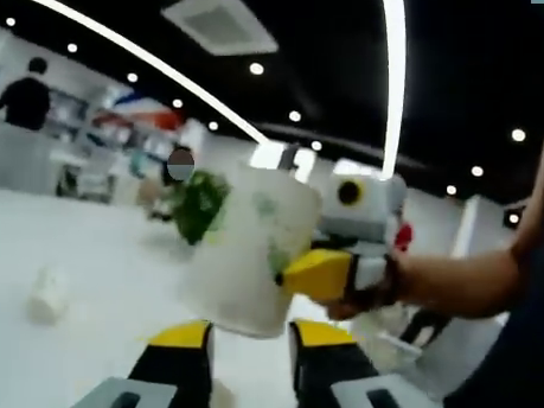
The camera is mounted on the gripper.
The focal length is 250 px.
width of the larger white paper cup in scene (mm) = 49
